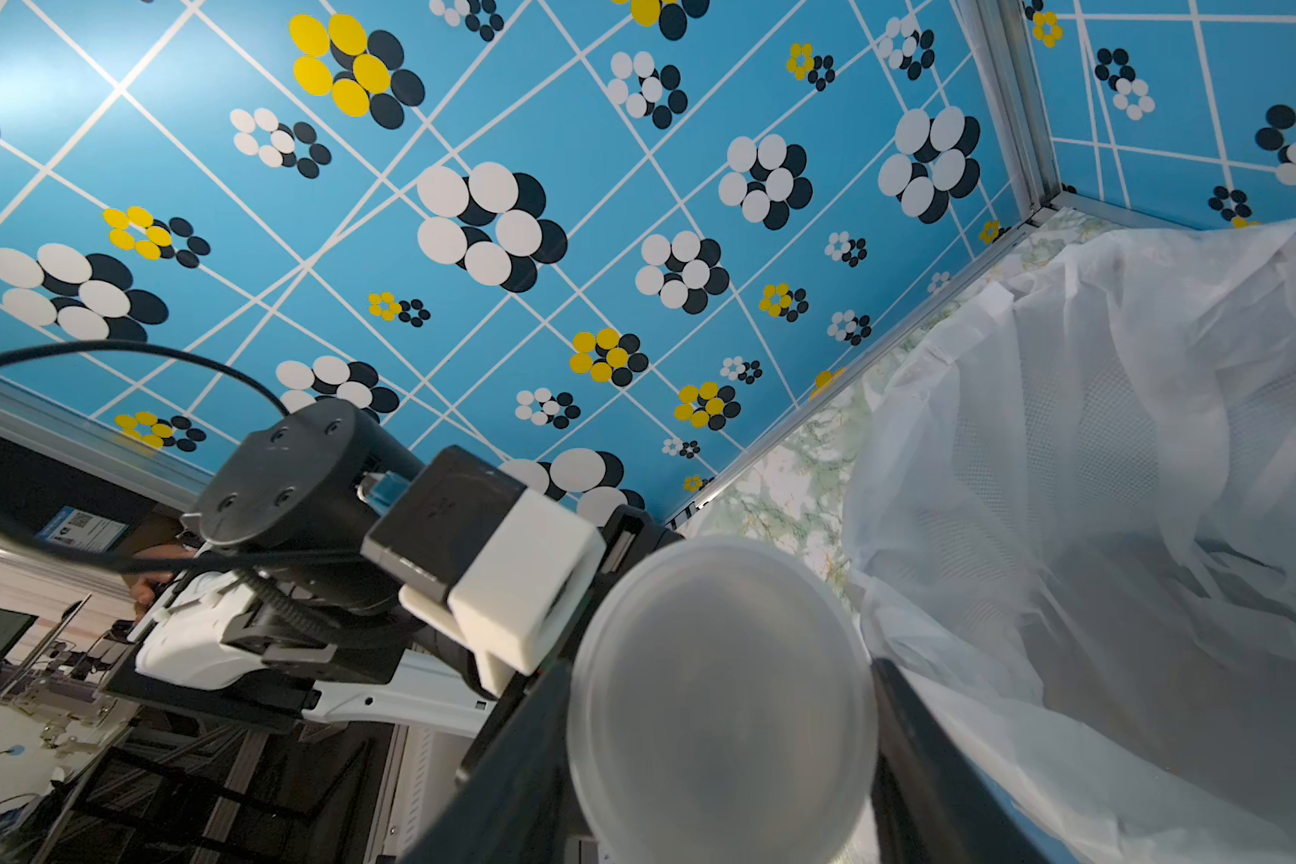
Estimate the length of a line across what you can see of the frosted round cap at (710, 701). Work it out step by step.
Real size ≈ 5.1 cm
Endpoints: (570, 701), (874, 701)
Size in pixels = 874 - 570 = 304 px
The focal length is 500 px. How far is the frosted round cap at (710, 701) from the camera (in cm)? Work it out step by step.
Depth = focal length · real size / size in pixels = 500 · 5.1 / 304 = 8.4 cm
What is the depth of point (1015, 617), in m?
0.378
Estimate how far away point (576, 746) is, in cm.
8.3
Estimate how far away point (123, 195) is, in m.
0.444
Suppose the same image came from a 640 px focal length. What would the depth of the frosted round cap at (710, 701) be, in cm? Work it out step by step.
Depth = focal length · real size / size in pixels = 640 · 5.1 / 304 = 10.7 cm
